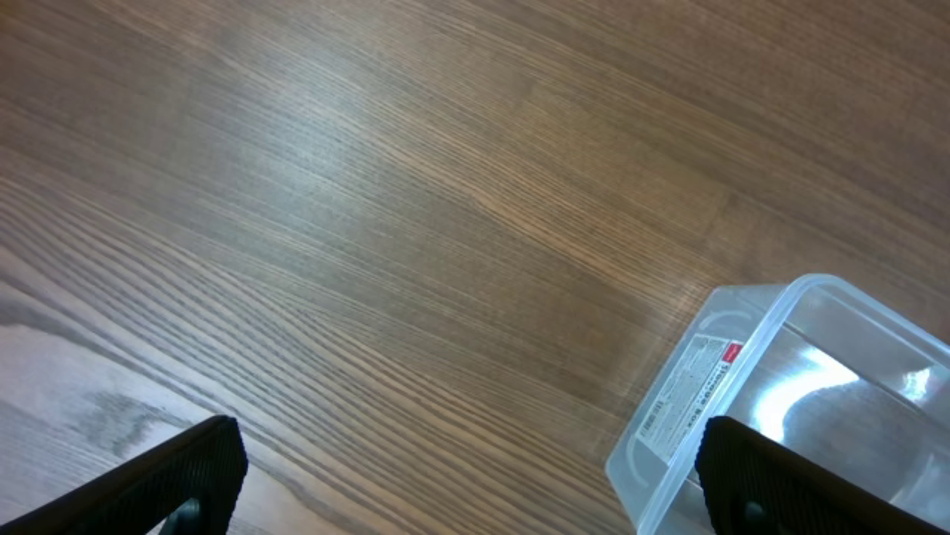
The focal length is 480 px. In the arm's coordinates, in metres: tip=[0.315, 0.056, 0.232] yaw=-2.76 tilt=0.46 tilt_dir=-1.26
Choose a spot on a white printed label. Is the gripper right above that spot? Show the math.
White printed label: at (710, 354)
Spot straight below the gripper: (461, 318)
Offset right in the picture ≈ 0.149 m
Offset up in the picture ≈ -0.016 m
Picture right, in the arm's axes = (cos(yaw), sin(yaw)) = (cos(-2.76), sin(-2.76)) = (-0.928, -0.372)
Picture up, in the arm's axes = (-sin(yaw), cos(yaw)) = (0.372, -0.928)
Move = offset right · picture right + offset up · picture up = 0.149 · (-0.928, -0.372) + (-0.016) · (0.372, -0.928) = (-0.144, -0.041) m
Target = tip + move = (0.315, 0.056) + (-0.144, -0.041) = (0.171, 0.015) m
Length of the move = √((-0.144)² + (-0.041)²) = 0.150 m
Lined up (within 0.02 m)? 0.150 ≥ 0.02, so no
